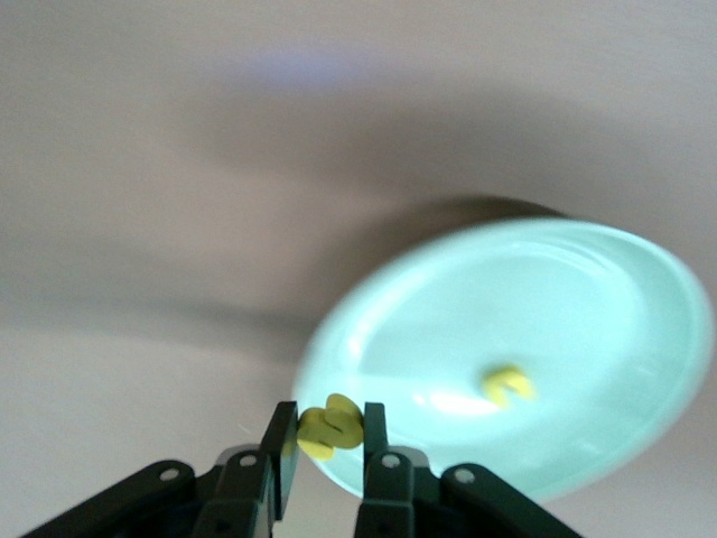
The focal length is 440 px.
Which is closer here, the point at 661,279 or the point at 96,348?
the point at 661,279

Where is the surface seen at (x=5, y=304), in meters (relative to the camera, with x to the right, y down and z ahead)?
(-0.160, 0.015, 0.193)

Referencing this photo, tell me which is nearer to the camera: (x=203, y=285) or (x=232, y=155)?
(x=232, y=155)

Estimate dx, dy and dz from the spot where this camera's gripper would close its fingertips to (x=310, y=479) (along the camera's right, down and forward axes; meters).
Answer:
(-0.022, 0.076, 0.117)

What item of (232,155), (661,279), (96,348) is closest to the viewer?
(232,155)

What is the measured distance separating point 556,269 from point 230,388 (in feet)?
0.574

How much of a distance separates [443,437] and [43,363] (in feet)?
0.714

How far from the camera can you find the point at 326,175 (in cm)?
17.3

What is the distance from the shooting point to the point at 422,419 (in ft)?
0.810

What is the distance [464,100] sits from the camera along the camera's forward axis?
0.161 metres

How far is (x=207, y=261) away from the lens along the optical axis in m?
0.189

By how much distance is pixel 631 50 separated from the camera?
0.156 metres

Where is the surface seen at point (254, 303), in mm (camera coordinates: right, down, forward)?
(-50, 15, 203)

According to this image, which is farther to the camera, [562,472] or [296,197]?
[562,472]

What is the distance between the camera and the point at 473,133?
168mm

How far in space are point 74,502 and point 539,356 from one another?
301 mm

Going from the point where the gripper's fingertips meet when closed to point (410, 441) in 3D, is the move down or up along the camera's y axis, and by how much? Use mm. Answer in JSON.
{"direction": "down", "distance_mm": 41}

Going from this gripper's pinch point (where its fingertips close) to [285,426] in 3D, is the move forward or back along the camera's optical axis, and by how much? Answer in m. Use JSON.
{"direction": "back", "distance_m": 0.024}

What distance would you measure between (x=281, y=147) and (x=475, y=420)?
187 millimetres

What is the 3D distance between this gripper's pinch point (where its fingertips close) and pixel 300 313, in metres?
0.062

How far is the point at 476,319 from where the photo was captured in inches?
8.32

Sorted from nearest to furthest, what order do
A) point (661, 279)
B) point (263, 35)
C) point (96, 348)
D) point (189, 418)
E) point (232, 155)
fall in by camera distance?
point (263, 35) → point (232, 155) → point (661, 279) → point (96, 348) → point (189, 418)

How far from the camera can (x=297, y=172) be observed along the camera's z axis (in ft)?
0.562

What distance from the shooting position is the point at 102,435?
0.801 feet

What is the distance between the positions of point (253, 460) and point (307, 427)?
33 millimetres

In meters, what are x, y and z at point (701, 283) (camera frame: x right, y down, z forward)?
(0.173, 0.006, 0.218)

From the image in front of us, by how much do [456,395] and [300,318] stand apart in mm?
98
